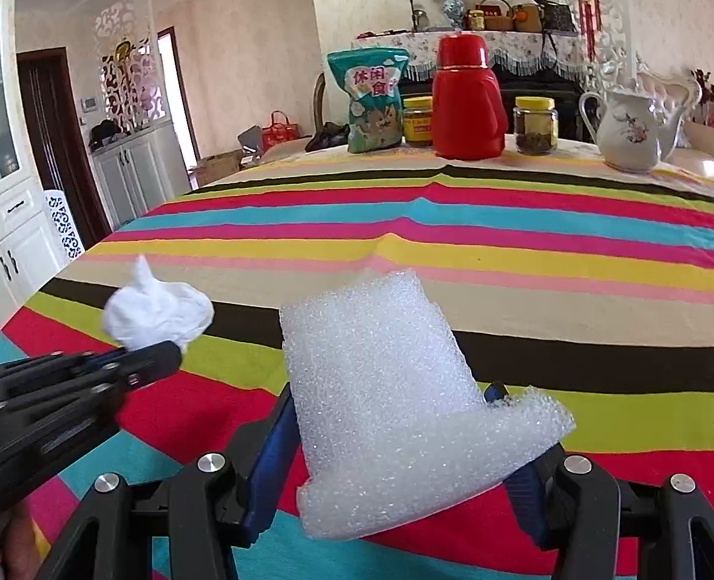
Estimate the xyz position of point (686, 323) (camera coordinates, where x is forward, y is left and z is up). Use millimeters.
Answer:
(189, -233, -23)

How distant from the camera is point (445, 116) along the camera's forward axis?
0.59 meters

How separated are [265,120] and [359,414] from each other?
13.699 feet

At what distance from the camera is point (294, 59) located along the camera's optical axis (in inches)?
129.89

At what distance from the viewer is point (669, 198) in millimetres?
374

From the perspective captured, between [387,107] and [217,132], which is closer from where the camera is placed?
[387,107]

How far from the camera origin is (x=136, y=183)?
2.82m

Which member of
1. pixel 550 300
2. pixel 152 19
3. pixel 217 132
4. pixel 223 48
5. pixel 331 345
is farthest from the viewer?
pixel 217 132

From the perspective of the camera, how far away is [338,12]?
2071 mm

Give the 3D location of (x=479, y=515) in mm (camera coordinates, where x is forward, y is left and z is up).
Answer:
(131, -50, -96)

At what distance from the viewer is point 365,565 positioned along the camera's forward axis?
12.2 centimetres

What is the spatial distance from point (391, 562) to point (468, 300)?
7.49 inches

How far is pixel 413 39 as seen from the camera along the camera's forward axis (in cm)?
188.5

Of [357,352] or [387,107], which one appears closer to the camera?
[357,352]

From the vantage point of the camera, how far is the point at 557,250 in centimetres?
30.3

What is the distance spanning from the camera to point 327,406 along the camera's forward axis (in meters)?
0.10

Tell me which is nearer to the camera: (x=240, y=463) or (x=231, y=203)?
(x=240, y=463)

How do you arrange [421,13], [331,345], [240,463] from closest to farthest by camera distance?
[240,463] → [331,345] → [421,13]

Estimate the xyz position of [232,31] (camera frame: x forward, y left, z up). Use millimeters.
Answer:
(3151, 1404, 2754)

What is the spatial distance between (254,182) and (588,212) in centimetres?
58.4

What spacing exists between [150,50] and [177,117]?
1.17m

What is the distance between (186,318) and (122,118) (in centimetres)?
371.6

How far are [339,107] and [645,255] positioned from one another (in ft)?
8.22
